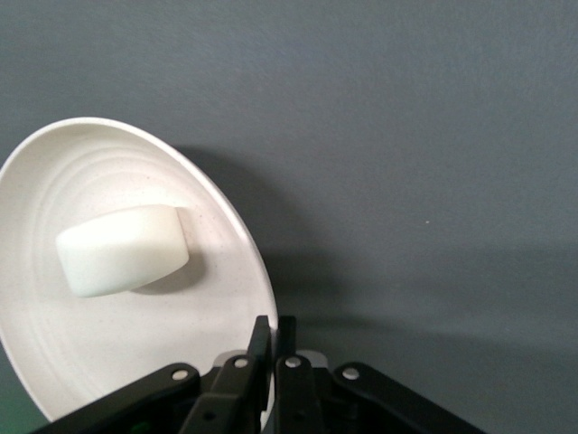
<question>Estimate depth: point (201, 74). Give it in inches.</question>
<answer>7.6 in</answer>
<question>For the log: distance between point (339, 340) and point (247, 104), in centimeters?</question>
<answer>14.3 cm</answer>
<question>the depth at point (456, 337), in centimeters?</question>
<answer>18.7 cm</answer>
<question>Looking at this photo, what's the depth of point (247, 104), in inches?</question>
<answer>7.5 in</answer>
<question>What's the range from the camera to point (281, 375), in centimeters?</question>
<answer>11.3 cm</answer>
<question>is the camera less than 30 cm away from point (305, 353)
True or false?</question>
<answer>True</answer>
